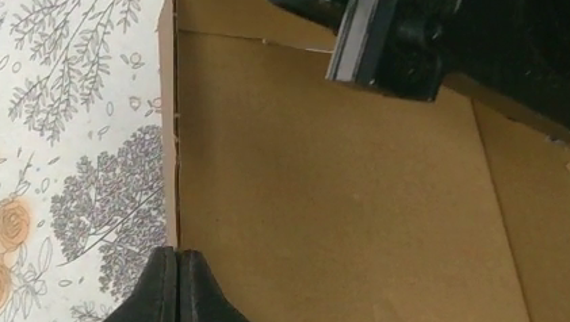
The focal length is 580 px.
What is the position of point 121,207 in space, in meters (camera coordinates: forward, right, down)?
(0.302, -0.088, 0.025)

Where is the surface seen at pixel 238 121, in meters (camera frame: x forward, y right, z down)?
(0.170, -0.014, -0.011)

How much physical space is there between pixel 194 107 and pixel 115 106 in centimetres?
15.6

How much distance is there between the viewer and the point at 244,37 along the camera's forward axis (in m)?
0.176

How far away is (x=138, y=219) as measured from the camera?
0.977 feet

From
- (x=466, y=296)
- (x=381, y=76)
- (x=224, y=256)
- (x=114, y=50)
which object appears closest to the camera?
(x=381, y=76)

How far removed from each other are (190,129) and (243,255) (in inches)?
1.52

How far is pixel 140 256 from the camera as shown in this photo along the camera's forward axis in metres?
0.296

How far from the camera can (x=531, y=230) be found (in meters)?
0.198

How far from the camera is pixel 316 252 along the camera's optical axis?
6.72 inches

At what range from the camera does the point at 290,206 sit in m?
0.170

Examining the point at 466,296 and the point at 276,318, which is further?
the point at 466,296

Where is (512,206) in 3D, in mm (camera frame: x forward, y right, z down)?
(200, 72, 15)

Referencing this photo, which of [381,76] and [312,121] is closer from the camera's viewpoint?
[381,76]

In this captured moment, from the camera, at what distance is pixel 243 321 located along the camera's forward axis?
9.7 centimetres

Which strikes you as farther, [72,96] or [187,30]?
[72,96]

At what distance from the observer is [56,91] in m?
0.319

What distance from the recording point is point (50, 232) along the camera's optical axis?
1.028 feet

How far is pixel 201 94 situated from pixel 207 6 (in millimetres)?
26

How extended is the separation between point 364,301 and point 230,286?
41mm

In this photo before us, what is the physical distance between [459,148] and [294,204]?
61mm

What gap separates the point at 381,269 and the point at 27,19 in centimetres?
26.3

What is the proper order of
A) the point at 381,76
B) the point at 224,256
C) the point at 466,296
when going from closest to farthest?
1. the point at 381,76
2. the point at 224,256
3. the point at 466,296
